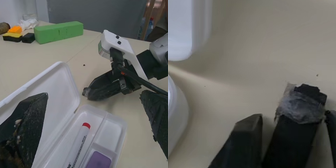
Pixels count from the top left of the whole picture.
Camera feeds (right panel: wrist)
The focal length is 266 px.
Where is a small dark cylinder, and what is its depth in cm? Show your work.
Location: (294, 136)
Edge pixels: (274, 129), (313, 144)
Size in pixels = √((313 - 274)² + (144 - 129)²) = 42 px
True size ≈ 1.5 cm
Distance = focal length · true size / size in pixels = 266 · 1.5 / 42 = 9.5 cm
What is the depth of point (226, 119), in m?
0.11
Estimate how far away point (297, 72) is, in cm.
12.1
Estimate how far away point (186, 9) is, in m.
0.09
